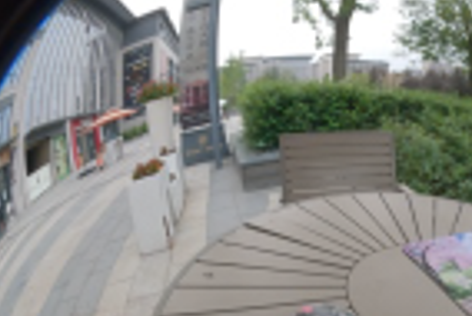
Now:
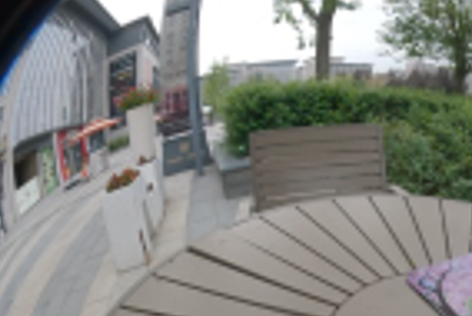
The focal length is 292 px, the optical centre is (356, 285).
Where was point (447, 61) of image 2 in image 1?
[461, 64]
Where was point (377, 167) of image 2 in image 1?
[388, 169]
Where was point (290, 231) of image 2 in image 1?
[322, 216]
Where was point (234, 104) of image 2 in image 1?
[254, 102]
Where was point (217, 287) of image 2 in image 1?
[274, 249]
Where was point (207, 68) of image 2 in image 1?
[224, 61]
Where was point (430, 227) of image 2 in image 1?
[423, 217]
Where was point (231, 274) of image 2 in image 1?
[282, 241]
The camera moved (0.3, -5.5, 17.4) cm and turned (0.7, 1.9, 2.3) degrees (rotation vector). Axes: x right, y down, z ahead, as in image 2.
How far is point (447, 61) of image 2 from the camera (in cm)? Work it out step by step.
Same point in image 1: (461, 64)
Lens distortion: too large to triangulate
Estimated depth ≈ 438.6 cm
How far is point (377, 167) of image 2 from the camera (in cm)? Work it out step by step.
Same point in image 1: (388, 169)
Lens distortion: too large to triangulate
Estimated depth ≈ 101.2 cm
